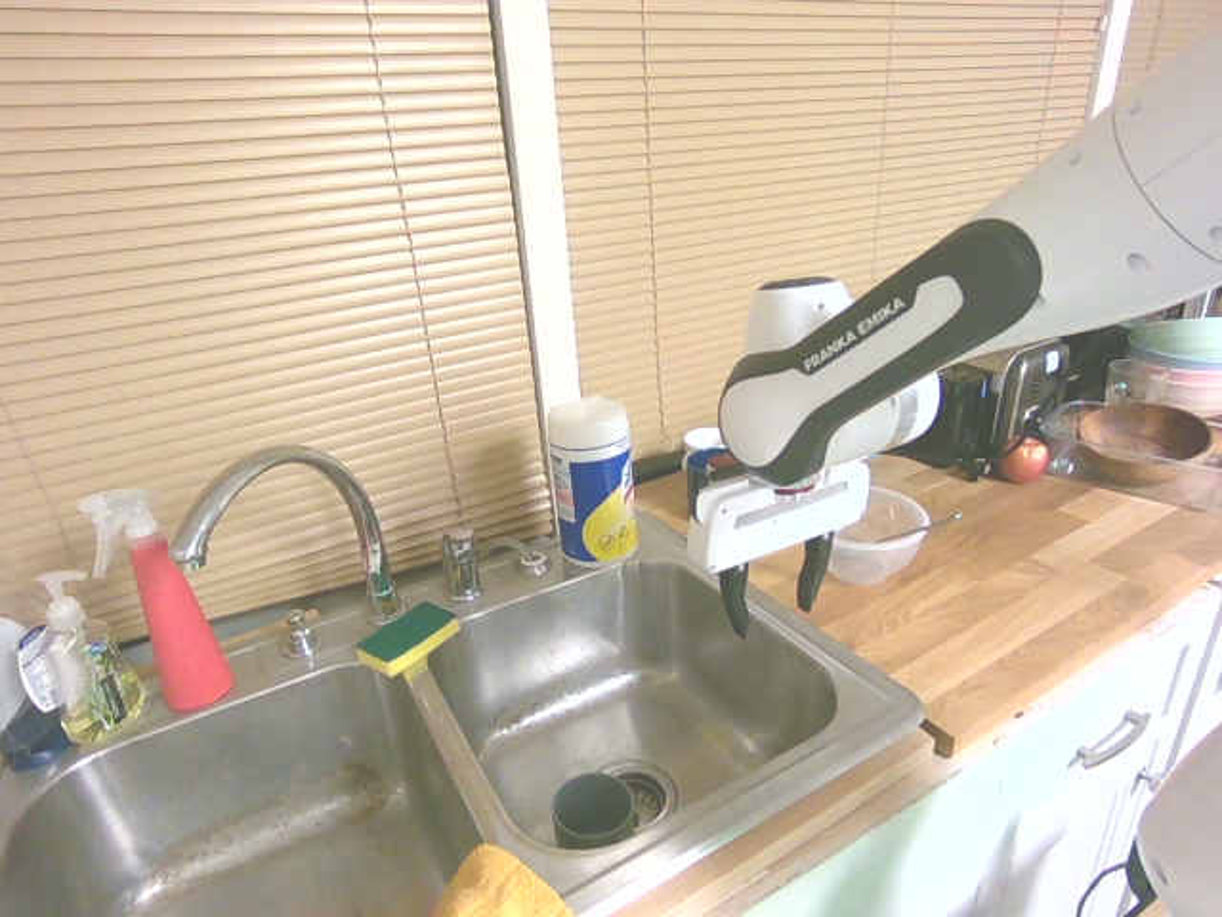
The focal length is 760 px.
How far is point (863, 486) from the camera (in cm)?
75.0
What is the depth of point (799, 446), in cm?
52.5
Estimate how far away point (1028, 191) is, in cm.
40.7
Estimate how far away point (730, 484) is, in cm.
69.0
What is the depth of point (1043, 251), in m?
0.396
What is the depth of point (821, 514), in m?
0.741
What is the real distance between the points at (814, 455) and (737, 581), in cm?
23.3
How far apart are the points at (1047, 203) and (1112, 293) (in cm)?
5.8
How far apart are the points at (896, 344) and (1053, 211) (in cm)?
10.3
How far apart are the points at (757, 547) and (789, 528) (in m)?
0.040
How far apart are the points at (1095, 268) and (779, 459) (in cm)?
22.0
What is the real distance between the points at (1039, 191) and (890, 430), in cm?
20.7
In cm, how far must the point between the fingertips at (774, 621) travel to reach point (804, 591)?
4.7
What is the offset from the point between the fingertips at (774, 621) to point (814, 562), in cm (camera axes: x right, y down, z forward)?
3.8, -6.4, -1.5
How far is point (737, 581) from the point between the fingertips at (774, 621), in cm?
9.4
